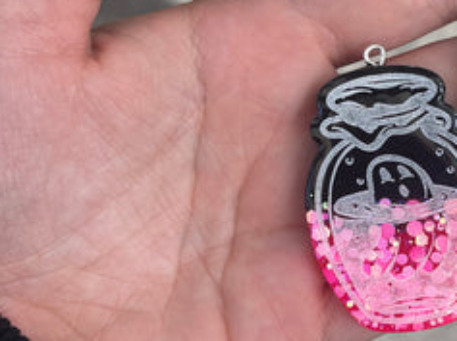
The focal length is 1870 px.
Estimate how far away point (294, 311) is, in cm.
33.6
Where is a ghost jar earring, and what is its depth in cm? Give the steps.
Position in the image: (398, 199)
Opposite edges: (371, 47), (421, 330)
Size in pixels = √((421 - 371)² + (330 - 47)²) = 287 px
Real size ≈ 5.2 cm
Depth = focal length × real size / size in pixels = 1870 × 5.2 / 287 = 33.9 cm
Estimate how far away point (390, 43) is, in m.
0.353
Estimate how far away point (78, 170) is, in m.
0.323
